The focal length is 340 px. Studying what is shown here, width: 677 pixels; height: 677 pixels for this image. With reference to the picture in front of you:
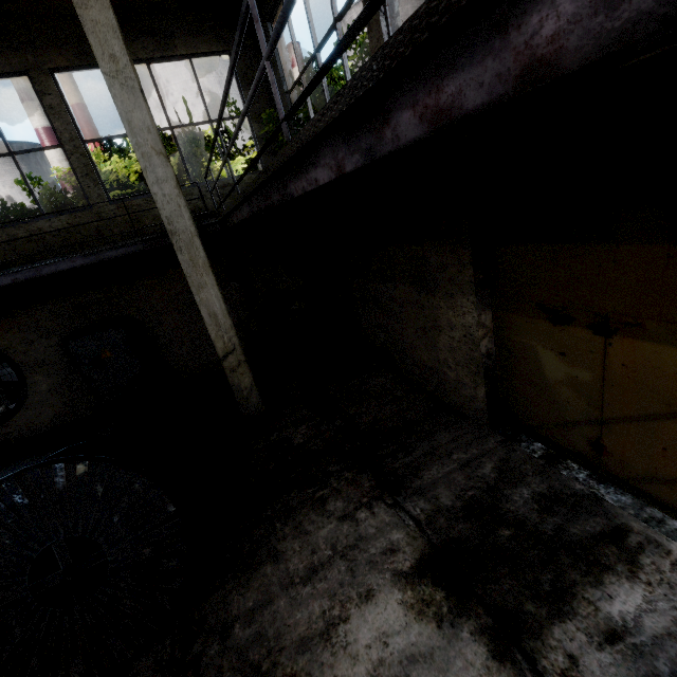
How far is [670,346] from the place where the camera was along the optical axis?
118 inches

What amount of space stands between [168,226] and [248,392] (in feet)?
11.2

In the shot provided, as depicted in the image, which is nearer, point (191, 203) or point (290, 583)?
point (290, 583)

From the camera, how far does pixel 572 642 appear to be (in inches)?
109

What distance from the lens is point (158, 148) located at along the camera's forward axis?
17.7 ft

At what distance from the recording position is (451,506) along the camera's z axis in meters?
4.20

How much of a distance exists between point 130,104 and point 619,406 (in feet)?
25.1

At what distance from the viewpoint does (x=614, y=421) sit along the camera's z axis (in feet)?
12.2

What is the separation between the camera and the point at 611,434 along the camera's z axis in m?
3.80

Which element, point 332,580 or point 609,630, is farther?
point 332,580

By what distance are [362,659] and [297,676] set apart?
0.59m

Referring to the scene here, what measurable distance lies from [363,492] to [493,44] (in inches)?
191

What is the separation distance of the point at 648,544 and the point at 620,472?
2.54ft

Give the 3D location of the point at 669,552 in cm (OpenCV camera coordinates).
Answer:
(311, 202, 319)

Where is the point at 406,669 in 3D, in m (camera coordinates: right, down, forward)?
(0.58, 2.81, 2.88)

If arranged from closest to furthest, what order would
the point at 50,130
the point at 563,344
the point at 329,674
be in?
1. the point at 329,674
2. the point at 563,344
3. the point at 50,130

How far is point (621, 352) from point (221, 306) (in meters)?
5.89

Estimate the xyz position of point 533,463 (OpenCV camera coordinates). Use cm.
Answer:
(258, 166, 447)

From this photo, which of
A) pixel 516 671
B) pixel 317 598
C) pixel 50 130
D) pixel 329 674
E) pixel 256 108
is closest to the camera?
pixel 516 671

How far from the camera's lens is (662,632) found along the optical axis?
8.87 feet

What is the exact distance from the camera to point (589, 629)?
9.26ft

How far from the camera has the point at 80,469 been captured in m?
3.19
